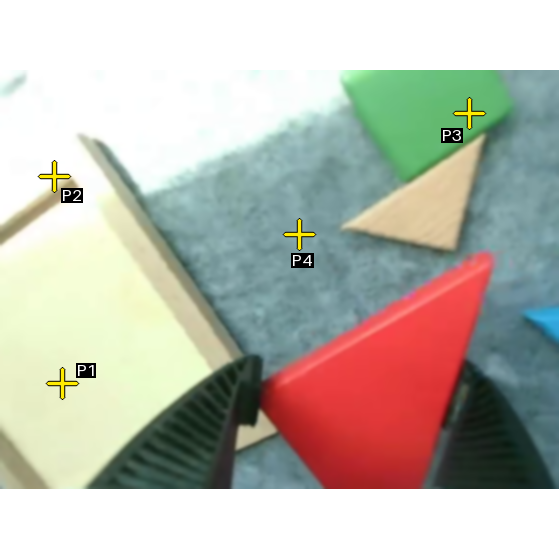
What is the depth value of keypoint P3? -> 4.7 inches.
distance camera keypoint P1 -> 6.9 inches.
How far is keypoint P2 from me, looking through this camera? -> 5.8 inches.
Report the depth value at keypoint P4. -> 5.8 inches.
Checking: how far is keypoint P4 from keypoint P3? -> 2.4 inches.
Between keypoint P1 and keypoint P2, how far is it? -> 3.2 inches.
